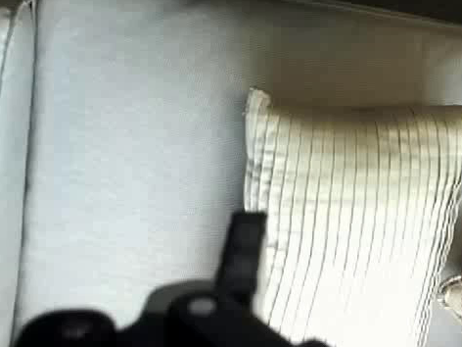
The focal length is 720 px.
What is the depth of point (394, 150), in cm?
79.1
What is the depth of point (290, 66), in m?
0.87
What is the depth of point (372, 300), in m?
0.81
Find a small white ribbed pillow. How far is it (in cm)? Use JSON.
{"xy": [358, 170], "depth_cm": 77.5}
